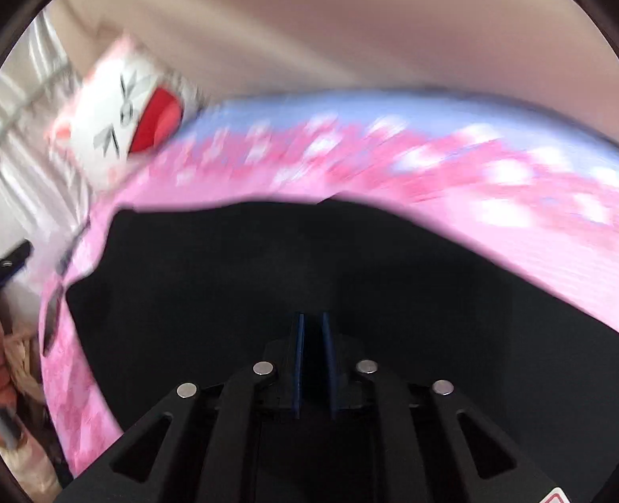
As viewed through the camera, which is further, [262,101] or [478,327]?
[262,101]

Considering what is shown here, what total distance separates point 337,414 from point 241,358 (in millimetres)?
81

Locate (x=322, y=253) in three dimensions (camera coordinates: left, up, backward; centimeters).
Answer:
(-0.8, -0.1, -15.3)

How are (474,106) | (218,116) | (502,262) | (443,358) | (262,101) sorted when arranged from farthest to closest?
1. (218,116)
2. (262,101)
3. (474,106)
4. (502,262)
5. (443,358)

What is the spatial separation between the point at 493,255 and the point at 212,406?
0.170 metres

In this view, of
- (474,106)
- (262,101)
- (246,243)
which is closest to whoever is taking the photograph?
(246,243)

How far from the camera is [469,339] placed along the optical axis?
9.9cm

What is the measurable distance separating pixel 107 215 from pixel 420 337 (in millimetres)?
571

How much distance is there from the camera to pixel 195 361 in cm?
13.3

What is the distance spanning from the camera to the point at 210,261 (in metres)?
0.176

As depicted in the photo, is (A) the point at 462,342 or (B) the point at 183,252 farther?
(B) the point at 183,252

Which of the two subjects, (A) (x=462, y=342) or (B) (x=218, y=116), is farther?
(B) (x=218, y=116)

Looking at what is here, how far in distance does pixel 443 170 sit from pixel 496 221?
6.7 centimetres

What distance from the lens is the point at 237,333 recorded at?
13.7cm

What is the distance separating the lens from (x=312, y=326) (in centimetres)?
12.4

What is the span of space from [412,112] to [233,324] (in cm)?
29.5

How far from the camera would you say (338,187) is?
0.203 m

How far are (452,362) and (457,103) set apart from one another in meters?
0.303

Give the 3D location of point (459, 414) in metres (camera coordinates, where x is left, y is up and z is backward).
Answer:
(-0.043, -0.046, -0.049)

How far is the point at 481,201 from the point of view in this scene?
6.03 inches

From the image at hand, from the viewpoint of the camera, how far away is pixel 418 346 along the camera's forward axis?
0.344 feet

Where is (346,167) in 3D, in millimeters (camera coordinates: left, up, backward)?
(-34, 78, -218)

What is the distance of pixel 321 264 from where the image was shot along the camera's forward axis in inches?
5.86
